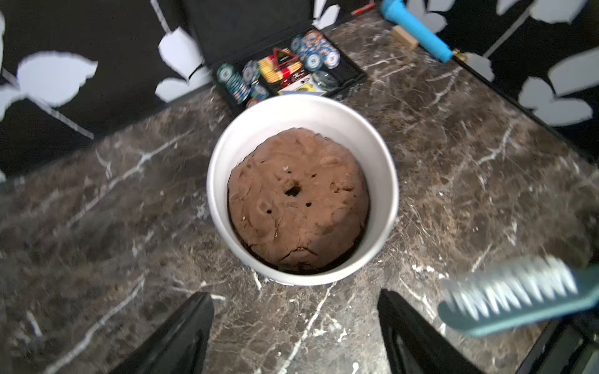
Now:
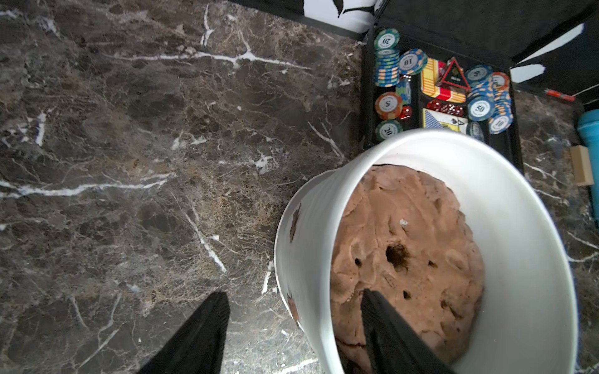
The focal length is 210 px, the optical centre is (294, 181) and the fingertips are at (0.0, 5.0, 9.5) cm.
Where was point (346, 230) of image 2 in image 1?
[248, 201]
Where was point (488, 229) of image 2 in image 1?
[333, 130]
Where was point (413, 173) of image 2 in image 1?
[275, 137]
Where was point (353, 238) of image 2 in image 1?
[256, 202]
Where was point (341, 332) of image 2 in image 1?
[279, 253]
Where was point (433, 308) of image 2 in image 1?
[328, 197]
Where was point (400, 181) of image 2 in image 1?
[271, 148]
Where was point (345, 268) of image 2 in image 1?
[260, 220]
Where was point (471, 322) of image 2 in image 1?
[362, 185]
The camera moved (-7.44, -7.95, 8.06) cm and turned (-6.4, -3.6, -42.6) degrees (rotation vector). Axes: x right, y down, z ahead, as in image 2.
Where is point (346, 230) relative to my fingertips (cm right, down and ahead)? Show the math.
Match in image 1: (248, 201)
Lens distortion: small
Without the rotation = (248, 201) rotated by (6.4, 3.6, 42.6) degrees = (267, 148)
Parallax in y = 148 - 230 = -82 px
Pixels from centre = 148 - 181 = -33 px
Depth = (focal length × move down - pixels from centre × move ahead) / parallax = (210 × (-7.95) - (-33) × 8.06) / (-82) = (-1669.5 - (-265.98)) / (-82) = -1403.52 / (-82) = 17.1 cm
Right of the camera ≈ 4.2 cm
Down from the camera ≈ 3.7 cm
From the fingertips = (right, down, depth) - fingertips = (4.2, 3.7, 17.1) - (0.0, 5.0, 9.5) = (4.2, -1.3, 7.6) cm
Would closing now pinch that exact spot? no
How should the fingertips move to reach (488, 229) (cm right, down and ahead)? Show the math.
Match in image 1: (333, 130)
Lens distortion: small
Without the rotation = (333, 130) rotated by (6.4, 3.6, 42.6) degrees = (381, 152)
Parallax in x = 381 - 488 = -107 px
Pixels from centre = 381 - 294 = 87 px
Depth = (focal length × move right - pixels from centre × move ahead) / parallax = (210 × (-7.44) - 87 × 8.06) / (-107) = (-1562.4 - 701.22) / (-107) = -2263.62 / (-107) = 21.2 cm
Right of the camera ≈ 19.6 cm
Down from the camera ≈ 4.6 cm
From the fingertips = (right, down, depth) - fingertips = (19.6, 4.6, 21.2) - (0.0, 5.0, 9.5) = (19.6, -0.4, 11.7) cm
Would closing now pinch that exact spot? no
